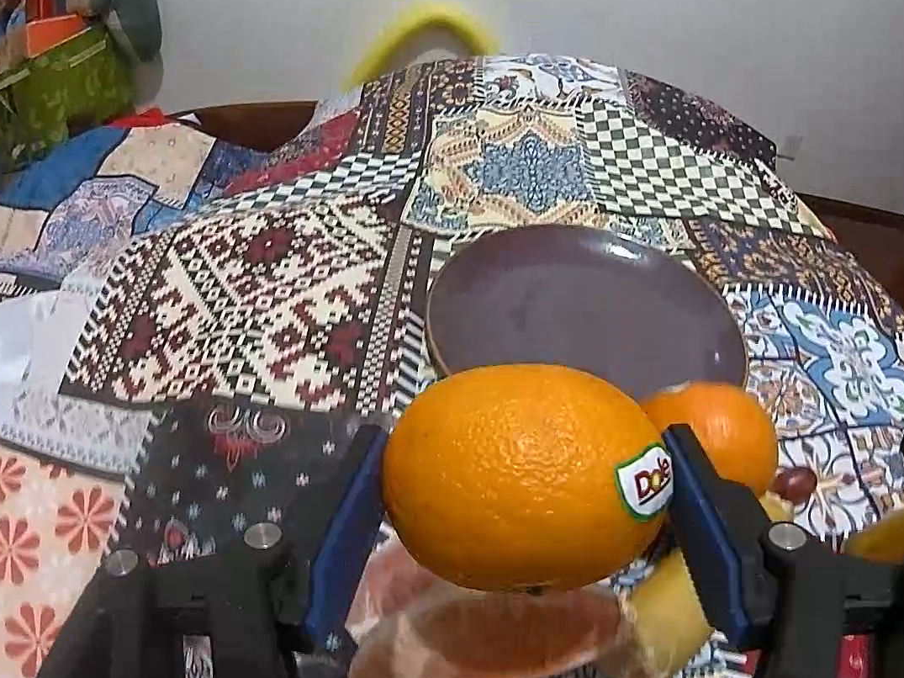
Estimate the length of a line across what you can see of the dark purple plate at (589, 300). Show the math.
Real size ≈ 19.6 cm
Edges: (430, 289), (739, 330)
Apparent size = √((739 − 430)² + (330 − 289)²) = 312 px
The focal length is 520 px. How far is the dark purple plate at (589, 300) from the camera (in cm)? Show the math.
Distance from the camera = focal length × real size / apparent size = 520 × 19.6 / 312 = 32.7 cm
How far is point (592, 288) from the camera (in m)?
0.341
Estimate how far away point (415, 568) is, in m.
0.170
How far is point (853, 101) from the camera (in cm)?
152.0
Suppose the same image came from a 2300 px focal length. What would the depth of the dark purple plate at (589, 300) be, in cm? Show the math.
Distance from the camera = focal length × real size / apparent size = 2300 × 19.6 / 312 = 144.5 cm
